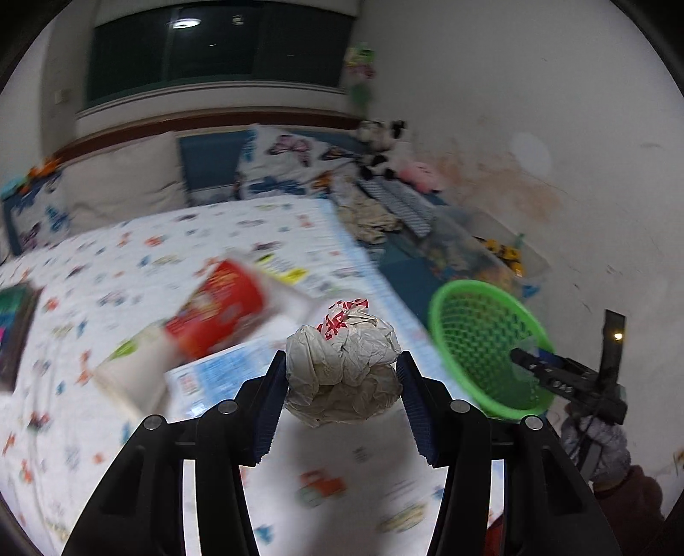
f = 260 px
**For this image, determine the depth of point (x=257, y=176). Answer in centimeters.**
I'd estimate 104.2 cm.

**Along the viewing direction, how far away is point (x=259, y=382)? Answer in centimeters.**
8.9 cm.

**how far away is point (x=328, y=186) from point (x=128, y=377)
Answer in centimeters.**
Somewhere around 113.0 cm.

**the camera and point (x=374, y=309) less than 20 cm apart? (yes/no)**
No.

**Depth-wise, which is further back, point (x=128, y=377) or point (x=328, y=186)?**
That's point (x=328, y=186).

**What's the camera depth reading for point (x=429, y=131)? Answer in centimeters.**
Roughly 112.0 cm.

